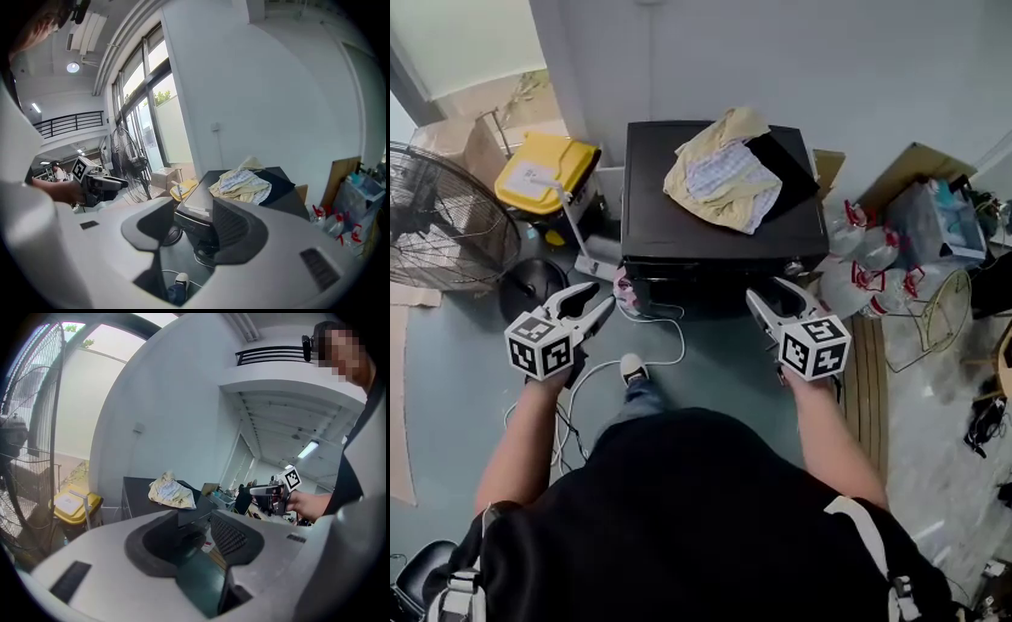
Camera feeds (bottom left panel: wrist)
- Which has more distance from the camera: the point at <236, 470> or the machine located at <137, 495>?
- The point at <236, 470>.
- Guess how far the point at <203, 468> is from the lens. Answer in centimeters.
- 157.2 centimeters.
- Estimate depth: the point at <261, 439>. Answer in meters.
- 2.899 meters.
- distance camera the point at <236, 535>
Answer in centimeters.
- 5.5 centimeters.
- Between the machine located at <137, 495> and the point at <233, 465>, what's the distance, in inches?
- 118.4 inches.
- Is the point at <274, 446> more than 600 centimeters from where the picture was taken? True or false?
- False.
